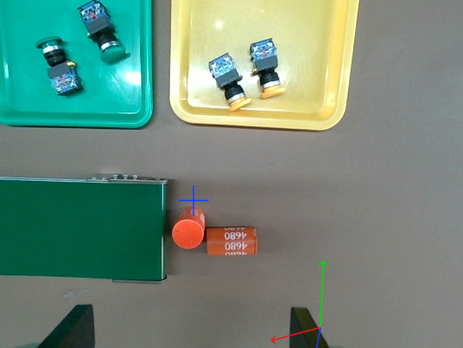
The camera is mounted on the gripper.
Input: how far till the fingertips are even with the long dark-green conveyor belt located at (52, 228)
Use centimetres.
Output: 33.0 centimeters
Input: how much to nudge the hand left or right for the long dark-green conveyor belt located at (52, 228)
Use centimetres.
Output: 23.1 centimeters to the left
